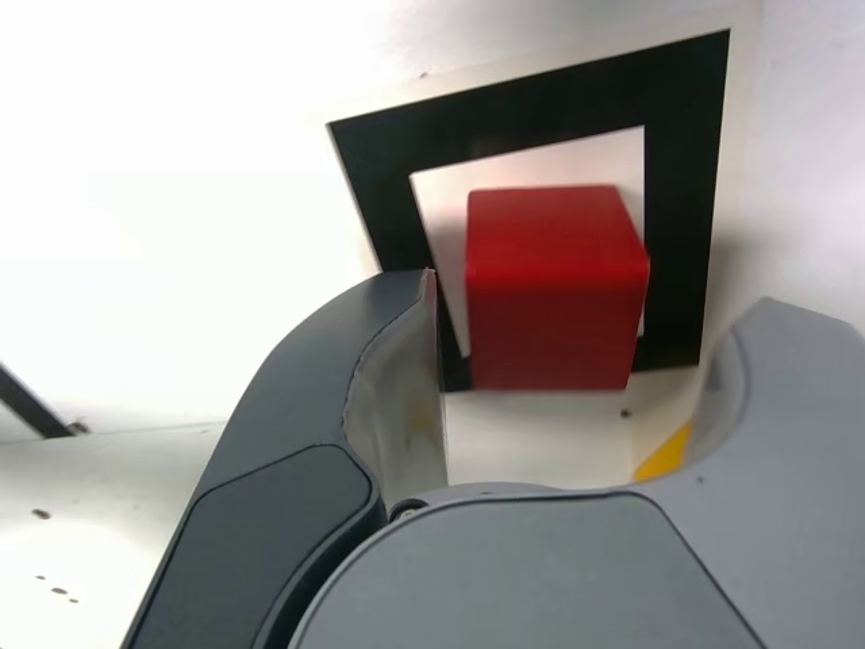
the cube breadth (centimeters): 4.0
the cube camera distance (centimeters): 11.7
